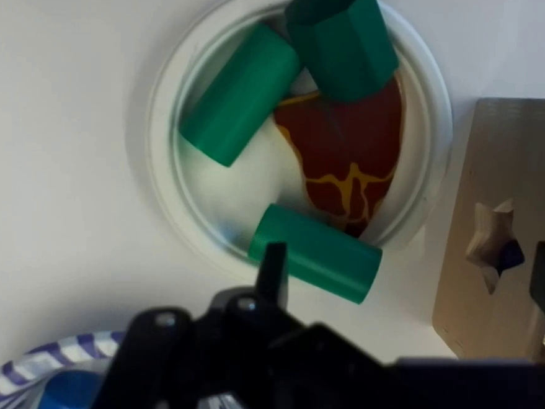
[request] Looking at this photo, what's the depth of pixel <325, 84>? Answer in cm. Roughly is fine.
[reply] About 20 cm from the camera.
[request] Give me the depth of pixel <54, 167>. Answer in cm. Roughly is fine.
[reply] Somewhere near 22 cm.
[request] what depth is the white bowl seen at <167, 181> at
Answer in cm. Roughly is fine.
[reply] Around 21 cm.
